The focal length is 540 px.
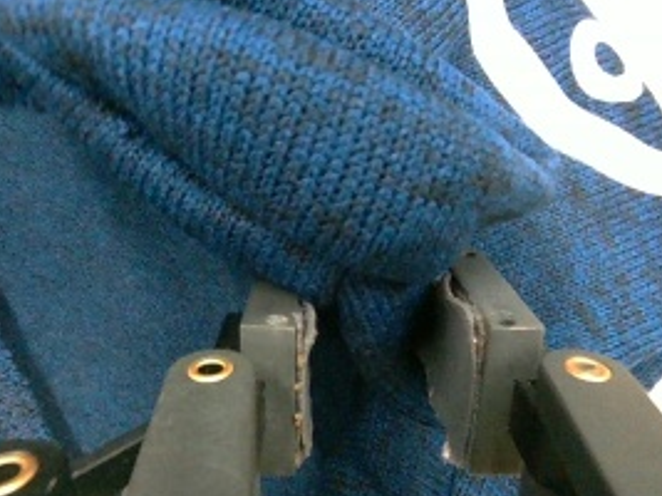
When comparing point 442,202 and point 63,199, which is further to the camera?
point 63,199

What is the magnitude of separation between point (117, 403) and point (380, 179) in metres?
0.07

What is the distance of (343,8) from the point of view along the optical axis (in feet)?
0.24

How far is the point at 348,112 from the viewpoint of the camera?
0.07m

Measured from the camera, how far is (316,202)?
74mm

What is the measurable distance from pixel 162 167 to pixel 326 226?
0.088 ft

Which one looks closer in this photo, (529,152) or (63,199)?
(529,152)

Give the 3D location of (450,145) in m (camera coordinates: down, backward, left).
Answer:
(-0.014, -0.071, -0.016)

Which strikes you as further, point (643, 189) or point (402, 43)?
point (643, 189)

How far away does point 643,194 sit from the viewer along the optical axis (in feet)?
0.41

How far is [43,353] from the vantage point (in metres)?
0.11

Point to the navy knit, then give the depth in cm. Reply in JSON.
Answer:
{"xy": [293, 142], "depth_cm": 7.2}

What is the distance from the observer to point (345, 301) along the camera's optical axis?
8.5cm

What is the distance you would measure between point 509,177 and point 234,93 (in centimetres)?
3.9

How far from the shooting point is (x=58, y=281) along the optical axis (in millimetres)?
110

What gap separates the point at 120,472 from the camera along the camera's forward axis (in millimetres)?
64

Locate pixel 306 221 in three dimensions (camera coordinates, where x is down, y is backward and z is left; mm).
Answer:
(-4, -76, 3)
